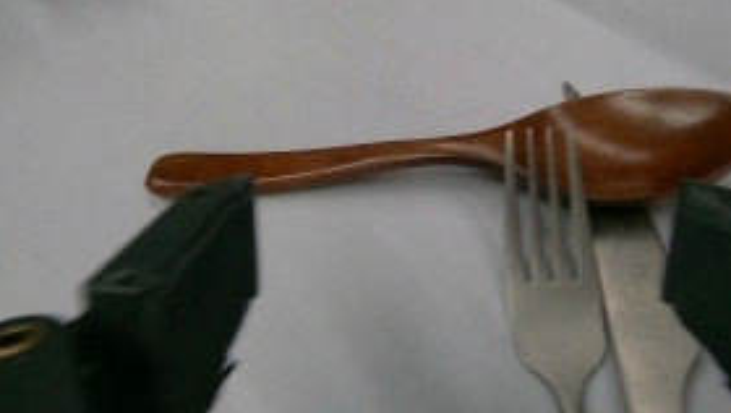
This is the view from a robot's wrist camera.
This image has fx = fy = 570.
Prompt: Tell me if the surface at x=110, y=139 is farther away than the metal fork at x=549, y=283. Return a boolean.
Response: True

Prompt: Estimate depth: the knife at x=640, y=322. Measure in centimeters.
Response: ~13.8 cm.

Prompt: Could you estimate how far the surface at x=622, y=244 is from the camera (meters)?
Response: ~0.150 m.

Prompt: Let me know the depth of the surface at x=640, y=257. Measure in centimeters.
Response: ~14.7 cm.

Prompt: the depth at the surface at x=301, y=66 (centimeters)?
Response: ~22.0 cm.

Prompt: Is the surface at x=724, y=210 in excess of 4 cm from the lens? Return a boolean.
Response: True

